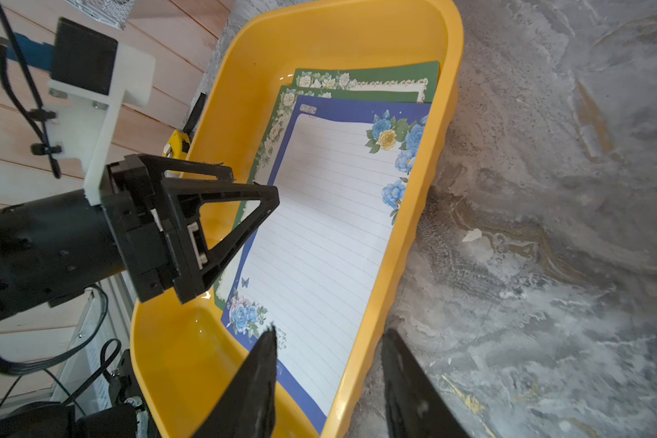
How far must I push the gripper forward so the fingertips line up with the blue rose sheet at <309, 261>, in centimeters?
approx. 13.6cm

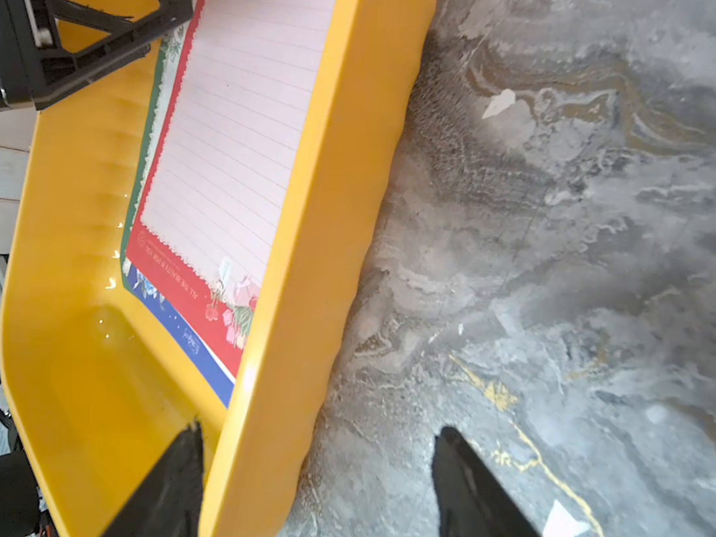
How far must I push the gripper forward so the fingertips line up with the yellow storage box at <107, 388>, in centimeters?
approx. 14.0cm

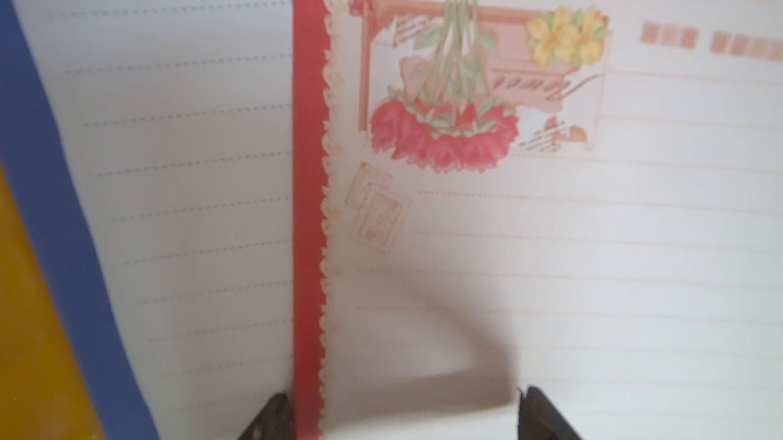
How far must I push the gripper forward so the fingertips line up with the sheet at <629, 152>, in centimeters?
approx. 1.8cm

